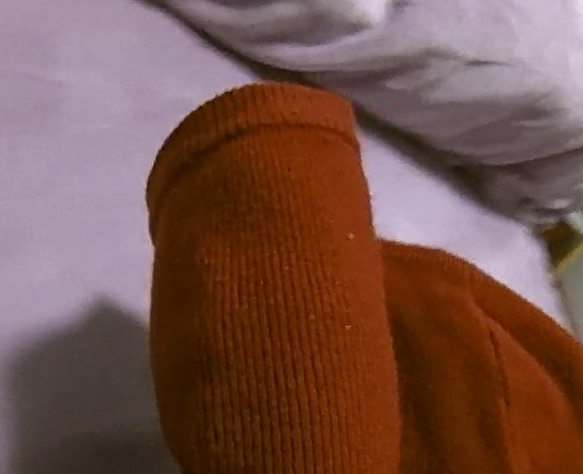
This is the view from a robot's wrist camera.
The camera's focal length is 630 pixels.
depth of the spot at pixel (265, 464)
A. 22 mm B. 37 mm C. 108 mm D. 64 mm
C
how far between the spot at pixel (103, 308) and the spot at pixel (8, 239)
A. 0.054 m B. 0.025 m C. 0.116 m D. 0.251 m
A
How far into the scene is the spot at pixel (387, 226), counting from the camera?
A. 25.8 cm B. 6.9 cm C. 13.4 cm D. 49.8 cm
D
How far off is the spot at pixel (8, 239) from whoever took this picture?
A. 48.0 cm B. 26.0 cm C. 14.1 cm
B
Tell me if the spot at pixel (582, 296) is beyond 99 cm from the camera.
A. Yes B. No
A
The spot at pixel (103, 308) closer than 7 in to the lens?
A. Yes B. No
B
